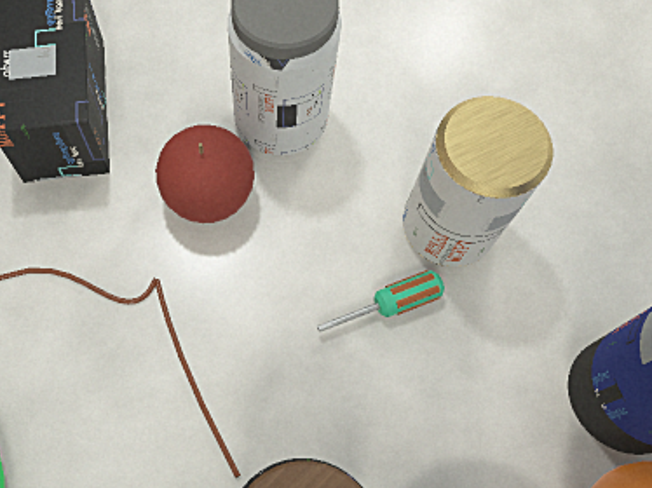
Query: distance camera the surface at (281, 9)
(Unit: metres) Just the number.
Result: 0.451
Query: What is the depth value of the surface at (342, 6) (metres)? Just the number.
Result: 0.622
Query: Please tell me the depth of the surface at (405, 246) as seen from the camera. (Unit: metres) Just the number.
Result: 0.548
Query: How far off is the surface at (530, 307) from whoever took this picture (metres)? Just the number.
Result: 0.538
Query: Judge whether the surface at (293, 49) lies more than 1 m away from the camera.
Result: No
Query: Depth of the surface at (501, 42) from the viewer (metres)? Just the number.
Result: 0.618
